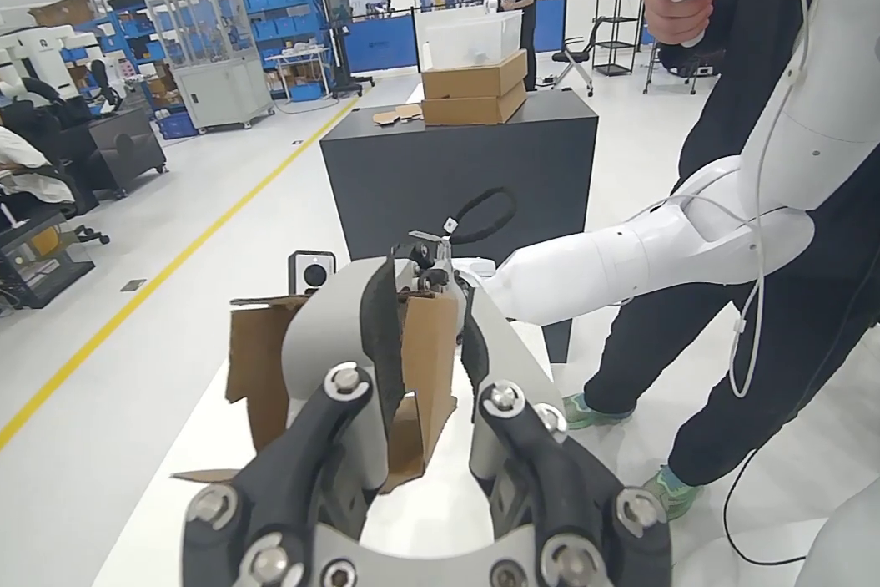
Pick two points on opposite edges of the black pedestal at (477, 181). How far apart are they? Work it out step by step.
True size ~ 71.0 cm
Edges: (333, 195), (591, 170)
Size in the image = sqrt((591 - 333)**2 + (195 - 170)**2) = 259 px
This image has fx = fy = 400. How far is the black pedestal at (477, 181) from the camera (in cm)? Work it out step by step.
Depth = focal length * true size / size in the image = 400 * 71.0 / 259 = 109.7 cm
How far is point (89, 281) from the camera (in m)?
2.43
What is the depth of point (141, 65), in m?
4.89
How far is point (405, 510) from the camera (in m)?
0.49
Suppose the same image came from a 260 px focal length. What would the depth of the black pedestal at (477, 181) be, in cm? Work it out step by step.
Depth = focal length * true size / size in the image = 260 * 71.0 / 259 = 71.3 cm
